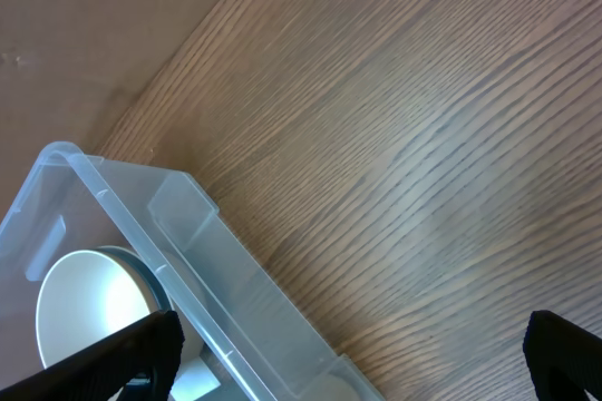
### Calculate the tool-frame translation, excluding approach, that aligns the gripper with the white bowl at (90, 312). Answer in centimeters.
28.5 centimeters to the left; 20.7 centimeters down.

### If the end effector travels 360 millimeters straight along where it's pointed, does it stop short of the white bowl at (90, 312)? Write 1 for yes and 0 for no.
0

